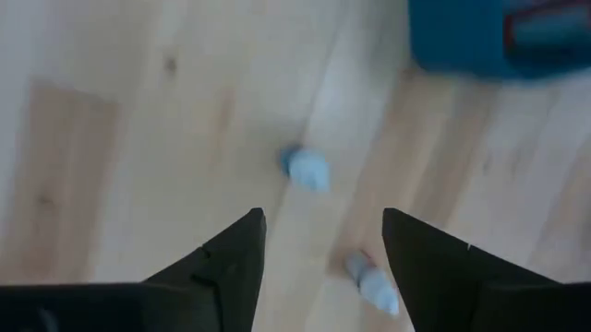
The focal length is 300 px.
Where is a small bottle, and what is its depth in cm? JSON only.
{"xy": [379, 291], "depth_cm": 17.0}
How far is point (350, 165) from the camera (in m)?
0.19
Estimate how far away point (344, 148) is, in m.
0.18
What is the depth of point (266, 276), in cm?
18.8
